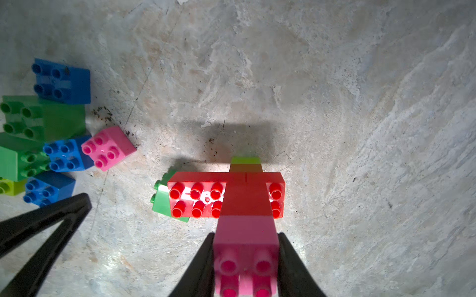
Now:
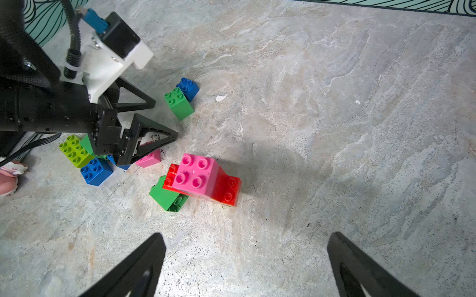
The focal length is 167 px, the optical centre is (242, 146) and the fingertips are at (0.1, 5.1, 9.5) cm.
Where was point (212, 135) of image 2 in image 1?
[200, 86]
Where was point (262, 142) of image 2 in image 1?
[288, 82]
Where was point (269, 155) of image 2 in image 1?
[301, 102]
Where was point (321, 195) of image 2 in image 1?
[374, 143]
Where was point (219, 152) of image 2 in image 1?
[222, 115]
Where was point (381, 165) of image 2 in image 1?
[464, 82]
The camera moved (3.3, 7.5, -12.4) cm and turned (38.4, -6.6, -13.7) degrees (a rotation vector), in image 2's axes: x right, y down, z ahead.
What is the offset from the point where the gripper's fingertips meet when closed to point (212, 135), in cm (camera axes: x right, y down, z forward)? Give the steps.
Same point in image 1: (200, 86)
Lens distortion: small
Corrected for the turn = (200, 86) rotated by (-38.4, 6.6, 13.7) degrees = (222, 196)
Shift in y = 196 - 135 = 61 px
Pixels from centre = 196 - 146 = 50 px
Depth = (focal length · move down - pixels from centre · move ahead) / shift = (167 · 7.5 - 50 · (-12.4)) / 61 = (1252.5 - (-620)) / 61 = 1872.5 / 61 = 30.7 cm
Right of the camera = (x - centre x) · depth / focal length = (212 - 242) · 30.7 / 167 = -5.5 cm
Down from the camera = (y - centre y) · depth / focal length = (135 - 146) · 30.7 / 167 = -2.0 cm
Offset = (right, down, depth) - fingertips = (-5.5, -2.0, 30.7) - (0.1, 5.1, 9.5) = (-5.6, -7.1, 21.2) cm
Between the fingers? no
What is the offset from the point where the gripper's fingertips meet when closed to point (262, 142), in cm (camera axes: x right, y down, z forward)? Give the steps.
Same point in image 1: (288, 82)
Lens distortion: small
Corrected for the turn = (288, 82) rotated by (-38.4, 6.6, 13.7) degrees = (310, 213)
Shift in y = 213 - 142 = 71 px
Pixels from centre = 213 - 146 = 67 px
Depth = (focal length · move down - pixels from centre · move ahead) / shift = (167 · 7.5 - 67 · (-12.4)) / 71 = (1252.5 - (-830.8)) / 71 = 2083.3 / 71 = 29.3 cm
Right of the camera = (x - centre x) · depth / focal length = (262 - 242) · 29.3 / 167 = 3.5 cm
Down from the camera = (y - centre y) · depth / focal length = (142 - 146) · 29.3 / 167 = -0.7 cm
Offset = (right, down, depth) - fingertips = (3.5, -0.7, 29.3) - (0.1, 5.1, 9.5) = (3.4, -5.8, 19.8) cm
Between the fingers? no
